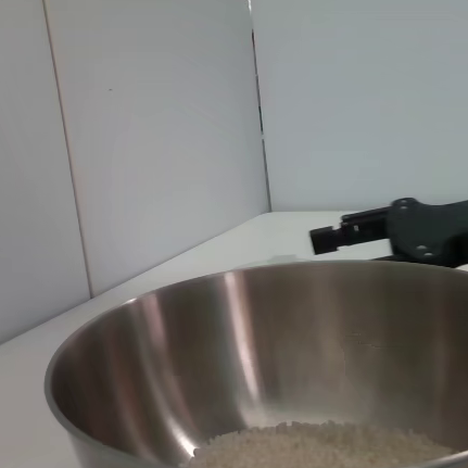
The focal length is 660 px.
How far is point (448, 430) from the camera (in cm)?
32.9
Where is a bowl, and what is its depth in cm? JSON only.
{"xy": [380, 343], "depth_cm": 36.1}
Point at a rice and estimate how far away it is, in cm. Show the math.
Position in the image: (298, 450)
Edge pixels: (194, 452), (439, 445)
Apparent span = √((439 - 194)² + (452 - 445)²) = 245 px
Physical span ≈ 12.6 cm
Distance = focal length × physical span / apparent span = 660 × 12.6 / 245 = 33.9 cm
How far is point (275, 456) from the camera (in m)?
0.35
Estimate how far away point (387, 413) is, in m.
0.35
